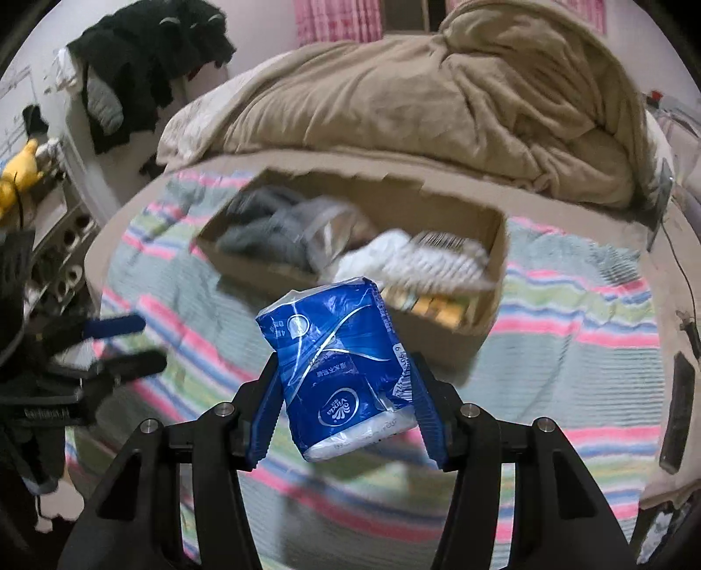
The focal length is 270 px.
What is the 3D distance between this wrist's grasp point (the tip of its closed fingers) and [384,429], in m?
0.040

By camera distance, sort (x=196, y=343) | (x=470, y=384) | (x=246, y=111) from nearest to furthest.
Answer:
1. (x=470, y=384)
2. (x=196, y=343)
3. (x=246, y=111)

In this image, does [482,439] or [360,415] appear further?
[360,415]

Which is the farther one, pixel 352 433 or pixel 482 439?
pixel 352 433

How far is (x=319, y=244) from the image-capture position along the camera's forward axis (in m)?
0.209

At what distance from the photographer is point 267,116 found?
480mm

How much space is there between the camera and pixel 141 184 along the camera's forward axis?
1.342 metres

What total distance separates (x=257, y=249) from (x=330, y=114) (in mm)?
380

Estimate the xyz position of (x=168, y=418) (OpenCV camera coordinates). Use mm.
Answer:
(-169, 124, 192)

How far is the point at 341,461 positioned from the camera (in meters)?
0.172

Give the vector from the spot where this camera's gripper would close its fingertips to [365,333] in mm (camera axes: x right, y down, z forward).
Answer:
(6, -18, -22)

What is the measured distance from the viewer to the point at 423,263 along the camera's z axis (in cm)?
17.9

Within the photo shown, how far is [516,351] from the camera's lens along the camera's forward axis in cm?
17.4

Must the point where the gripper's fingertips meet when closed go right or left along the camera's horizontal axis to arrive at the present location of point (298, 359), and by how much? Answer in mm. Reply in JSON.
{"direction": "left", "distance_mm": 20}

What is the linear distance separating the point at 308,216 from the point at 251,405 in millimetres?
167

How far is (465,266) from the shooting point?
16.5 cm

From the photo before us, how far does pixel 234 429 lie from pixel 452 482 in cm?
15.0

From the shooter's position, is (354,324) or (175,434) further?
(354,324)

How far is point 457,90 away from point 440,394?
18.95 inches

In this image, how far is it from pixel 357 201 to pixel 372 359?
0.621ft

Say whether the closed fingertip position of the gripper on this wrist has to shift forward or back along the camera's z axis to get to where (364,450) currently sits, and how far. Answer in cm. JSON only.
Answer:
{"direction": "forward", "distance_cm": 4.4}

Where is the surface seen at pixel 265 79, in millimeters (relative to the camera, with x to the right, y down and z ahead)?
(-204, -524, 508)

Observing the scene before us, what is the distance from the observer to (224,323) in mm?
241

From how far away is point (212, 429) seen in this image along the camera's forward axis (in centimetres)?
6.5

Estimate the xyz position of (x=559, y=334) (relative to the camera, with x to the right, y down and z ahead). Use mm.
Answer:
(176, 39, 170)

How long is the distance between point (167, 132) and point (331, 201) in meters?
0.811

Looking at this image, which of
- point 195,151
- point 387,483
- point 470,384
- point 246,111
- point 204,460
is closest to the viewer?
point 204,460
